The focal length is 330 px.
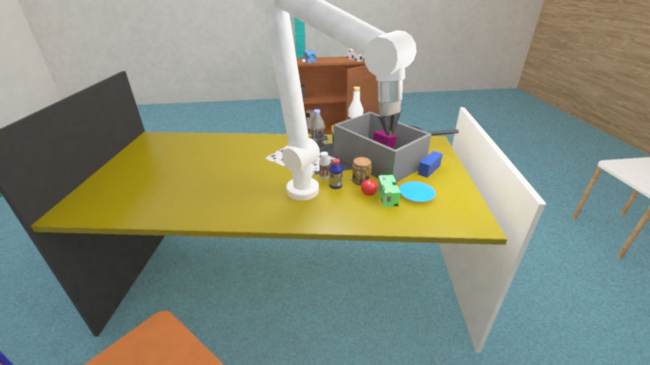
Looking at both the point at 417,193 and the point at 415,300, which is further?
the point at 415,300

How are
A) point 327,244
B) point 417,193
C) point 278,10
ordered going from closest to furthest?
point 278,10 < point 417,193 < point 327,244

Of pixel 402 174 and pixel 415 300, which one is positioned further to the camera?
pixel 415 300

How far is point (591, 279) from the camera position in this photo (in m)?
1.917

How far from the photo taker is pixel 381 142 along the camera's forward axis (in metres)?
1.653

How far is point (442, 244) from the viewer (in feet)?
6.846

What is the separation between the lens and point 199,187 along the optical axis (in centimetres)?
148.5

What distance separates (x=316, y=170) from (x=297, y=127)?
1.238 feet

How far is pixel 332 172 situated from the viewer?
1422 mm

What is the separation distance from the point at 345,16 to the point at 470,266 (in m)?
1.303

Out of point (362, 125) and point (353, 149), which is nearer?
point (353, 149)

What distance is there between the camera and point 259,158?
67.17 inches

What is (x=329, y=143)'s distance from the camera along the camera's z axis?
184.8cm

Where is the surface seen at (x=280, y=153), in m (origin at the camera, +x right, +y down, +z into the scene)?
(-0.234, -0.154, 1.750)

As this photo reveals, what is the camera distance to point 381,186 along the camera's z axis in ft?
4.541

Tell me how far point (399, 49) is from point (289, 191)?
2.408 feet

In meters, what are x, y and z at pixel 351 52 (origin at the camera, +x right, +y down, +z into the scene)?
(0.207, -1.018, 2.610)

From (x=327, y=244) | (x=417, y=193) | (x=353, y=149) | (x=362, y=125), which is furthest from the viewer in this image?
(x=327, y=244)

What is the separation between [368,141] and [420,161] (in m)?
0.261

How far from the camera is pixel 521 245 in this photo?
1192 millimetres

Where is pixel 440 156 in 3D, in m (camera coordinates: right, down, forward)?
(0.548, -0.122, 1.581)

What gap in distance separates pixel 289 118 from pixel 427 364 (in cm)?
125.4

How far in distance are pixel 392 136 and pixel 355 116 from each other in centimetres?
23.8
